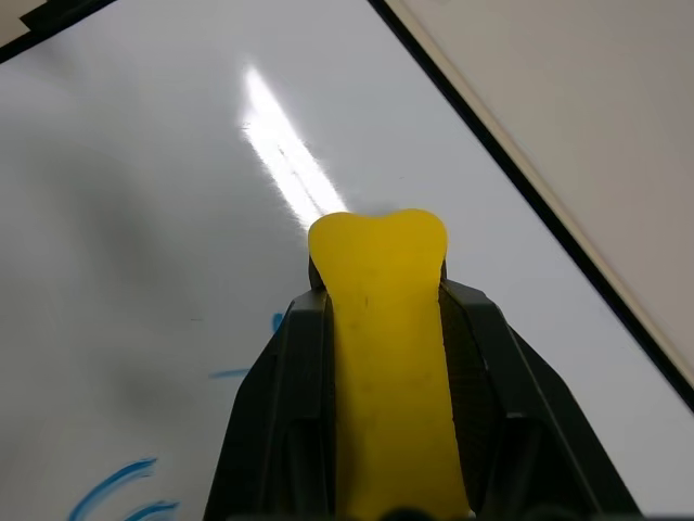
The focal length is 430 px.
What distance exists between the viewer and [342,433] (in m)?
0.081

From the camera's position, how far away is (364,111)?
0.135m

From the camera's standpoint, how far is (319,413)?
62 mm

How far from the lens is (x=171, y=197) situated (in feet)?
0.421

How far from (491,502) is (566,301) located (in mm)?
73

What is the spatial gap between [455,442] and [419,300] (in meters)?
0.029

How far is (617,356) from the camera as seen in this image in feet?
0.390

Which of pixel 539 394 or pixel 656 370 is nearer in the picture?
pixel 539 394

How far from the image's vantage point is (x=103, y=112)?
0.435 feet

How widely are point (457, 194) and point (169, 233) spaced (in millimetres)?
87

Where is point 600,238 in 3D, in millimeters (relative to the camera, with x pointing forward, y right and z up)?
(129, 78, 7)

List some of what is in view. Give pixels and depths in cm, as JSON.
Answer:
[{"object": "eraser", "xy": [386, 347], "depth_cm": 8.8}]

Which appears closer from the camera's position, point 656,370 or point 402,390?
point 402,390

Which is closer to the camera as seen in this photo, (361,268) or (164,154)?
(361,268)

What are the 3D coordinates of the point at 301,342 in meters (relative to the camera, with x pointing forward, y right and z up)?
(0.074, -0.007, -0.014)

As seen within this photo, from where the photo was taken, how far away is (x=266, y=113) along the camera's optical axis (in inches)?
5.27

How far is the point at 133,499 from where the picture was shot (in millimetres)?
113

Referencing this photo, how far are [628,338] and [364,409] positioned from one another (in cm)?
8.6
